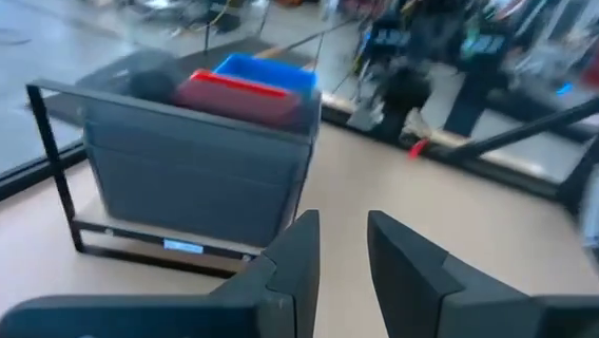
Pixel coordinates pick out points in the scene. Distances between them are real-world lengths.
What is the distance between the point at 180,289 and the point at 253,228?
107mm

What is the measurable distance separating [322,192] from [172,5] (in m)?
3.753

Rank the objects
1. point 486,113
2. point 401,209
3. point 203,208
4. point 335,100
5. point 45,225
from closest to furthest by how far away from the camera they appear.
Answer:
point 203,208 → point 45,225 → point 401,209 → point 335,100 → point 486,113

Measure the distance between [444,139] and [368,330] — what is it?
1.594 feet

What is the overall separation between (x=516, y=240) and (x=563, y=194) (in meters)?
0.168

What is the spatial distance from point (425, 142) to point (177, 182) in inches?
21.88

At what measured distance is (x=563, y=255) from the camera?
552mm

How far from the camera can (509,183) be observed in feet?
2.267

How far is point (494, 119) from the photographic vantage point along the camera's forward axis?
3.328 ft

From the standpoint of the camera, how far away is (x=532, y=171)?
0.706 meters

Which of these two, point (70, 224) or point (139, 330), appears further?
point (70, 224)

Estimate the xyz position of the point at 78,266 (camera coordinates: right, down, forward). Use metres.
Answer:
(-0.225, 0.099, 0.356)

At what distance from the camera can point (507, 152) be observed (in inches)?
28.49

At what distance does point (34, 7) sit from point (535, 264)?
425.4cm

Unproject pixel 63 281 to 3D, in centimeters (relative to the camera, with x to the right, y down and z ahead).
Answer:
(-22.7, 10.9, 33.8)

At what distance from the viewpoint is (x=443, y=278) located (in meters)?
0.063

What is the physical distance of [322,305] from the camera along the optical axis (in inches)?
14.83

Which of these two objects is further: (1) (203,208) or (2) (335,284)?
(2) (335,284)

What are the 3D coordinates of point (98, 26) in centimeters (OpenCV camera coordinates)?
(-185.5, -131.3, 319.4)

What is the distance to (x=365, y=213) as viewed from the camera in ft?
1.774

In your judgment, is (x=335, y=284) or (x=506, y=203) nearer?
(x=335, y=284)

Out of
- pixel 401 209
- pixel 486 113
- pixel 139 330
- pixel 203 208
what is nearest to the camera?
pixel 139 330

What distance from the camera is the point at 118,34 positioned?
10.340 ft
